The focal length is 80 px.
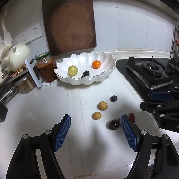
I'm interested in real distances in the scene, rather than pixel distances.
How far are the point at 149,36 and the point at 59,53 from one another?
652 millimetres

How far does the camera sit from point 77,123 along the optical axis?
0.23 m

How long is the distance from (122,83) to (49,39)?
0.43 metres

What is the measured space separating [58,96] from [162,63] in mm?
712

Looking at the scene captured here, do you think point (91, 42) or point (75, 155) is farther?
point (91, 42)

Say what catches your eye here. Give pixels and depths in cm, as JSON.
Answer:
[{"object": "yellow-green fruit", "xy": [72, 70], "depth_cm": 36.3}, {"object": "white scalloped bowl", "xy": [110, 70], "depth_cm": 29.7}, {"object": "sauce jar", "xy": [46, 66], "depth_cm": 33.8}, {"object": "blueberry", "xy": [113, 98], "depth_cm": 25.8}, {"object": "wooden cutting board", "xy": [70, 24], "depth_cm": 33.5}, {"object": "dark grape", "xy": [86, 73], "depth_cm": 36.1}]

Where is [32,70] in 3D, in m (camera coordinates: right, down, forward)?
(-0.254, -0.085, 0.304)

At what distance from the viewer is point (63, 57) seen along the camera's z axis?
1.572ft

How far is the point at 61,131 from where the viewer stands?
83 millimetres

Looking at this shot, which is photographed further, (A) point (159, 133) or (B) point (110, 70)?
(B) point (110, 70)

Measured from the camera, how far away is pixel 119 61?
46.1 centimetres

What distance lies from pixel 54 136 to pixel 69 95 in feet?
0.82

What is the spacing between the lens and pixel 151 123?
0.18 m

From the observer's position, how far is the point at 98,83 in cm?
34.6

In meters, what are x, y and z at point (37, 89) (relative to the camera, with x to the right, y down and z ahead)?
(-0.275, -0.003, 0.384)

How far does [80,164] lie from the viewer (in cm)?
13.9

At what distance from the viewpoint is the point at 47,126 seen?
0.23 meters

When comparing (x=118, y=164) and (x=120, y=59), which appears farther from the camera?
(x=120, y=59)
